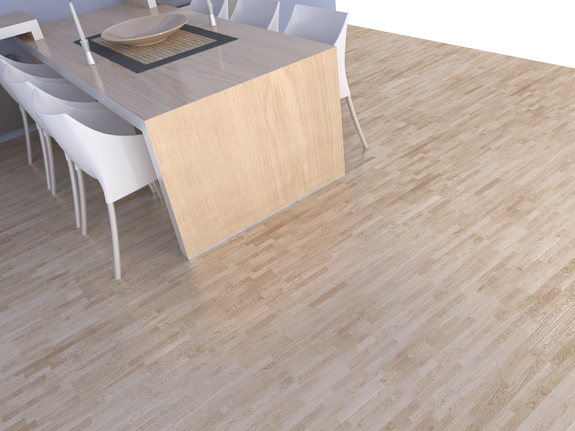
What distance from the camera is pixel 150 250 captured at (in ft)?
8.03

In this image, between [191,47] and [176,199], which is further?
[191,47]

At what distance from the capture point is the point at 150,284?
7.35ft

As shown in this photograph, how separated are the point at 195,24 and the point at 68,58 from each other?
763mm

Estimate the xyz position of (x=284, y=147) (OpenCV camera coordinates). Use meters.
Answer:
(-0.02, -0.33, 2.42)

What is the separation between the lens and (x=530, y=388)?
159 centimetres

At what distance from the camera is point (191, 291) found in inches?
85.3

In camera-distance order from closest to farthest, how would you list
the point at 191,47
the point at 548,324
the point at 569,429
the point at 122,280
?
the point at 569,429, the point at 548,324, the point at 122,280, the point at 191,47

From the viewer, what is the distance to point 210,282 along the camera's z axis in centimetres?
220

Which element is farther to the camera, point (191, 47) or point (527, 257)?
point (191, 47)

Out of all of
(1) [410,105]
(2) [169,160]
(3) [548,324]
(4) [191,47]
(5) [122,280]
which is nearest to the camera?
(3) [548,324]

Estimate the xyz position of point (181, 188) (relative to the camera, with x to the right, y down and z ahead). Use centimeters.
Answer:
(-46, -12, 216)

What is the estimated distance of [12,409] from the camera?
5.85 ft

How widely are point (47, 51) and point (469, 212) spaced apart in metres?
2.57

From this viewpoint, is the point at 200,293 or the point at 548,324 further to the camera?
the point at 200,293

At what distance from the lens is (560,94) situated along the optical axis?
325cm

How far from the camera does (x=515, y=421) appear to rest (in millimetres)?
1513

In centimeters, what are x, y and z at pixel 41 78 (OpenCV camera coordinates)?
(-140, -78, 284)

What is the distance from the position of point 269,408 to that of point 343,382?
266 mm

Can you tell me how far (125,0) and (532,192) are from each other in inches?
129

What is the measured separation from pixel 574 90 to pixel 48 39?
3.45 meters

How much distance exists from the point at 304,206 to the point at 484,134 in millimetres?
1222

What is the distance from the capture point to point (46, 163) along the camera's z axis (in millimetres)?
3028
